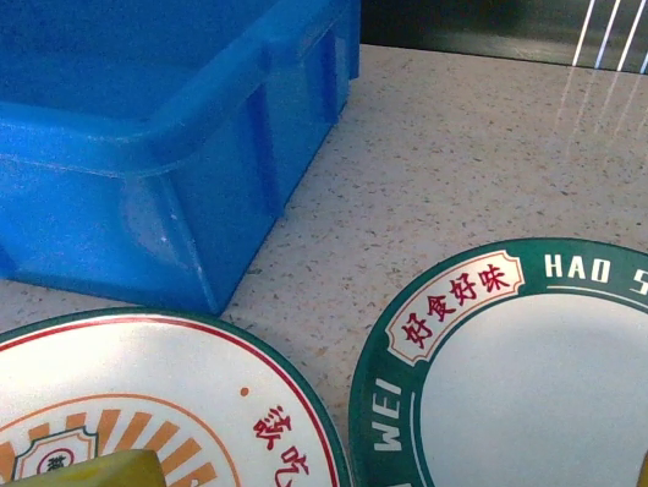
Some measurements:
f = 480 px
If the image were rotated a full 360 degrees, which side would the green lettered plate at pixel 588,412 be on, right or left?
right

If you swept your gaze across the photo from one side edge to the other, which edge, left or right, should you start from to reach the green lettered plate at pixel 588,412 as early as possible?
right

